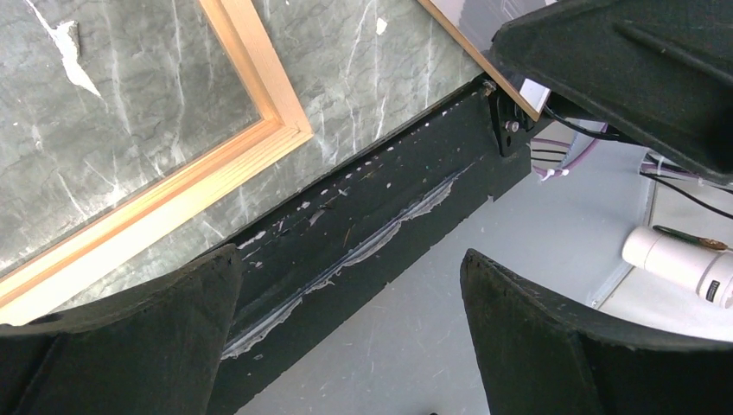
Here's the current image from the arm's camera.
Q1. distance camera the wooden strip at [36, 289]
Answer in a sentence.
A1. The camera depth at the wooden strip at [36, 289] is 18.5 cm.

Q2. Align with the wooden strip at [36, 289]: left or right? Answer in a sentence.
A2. The lateral correction needed for the wooden strip at [36, 289] is to the left.

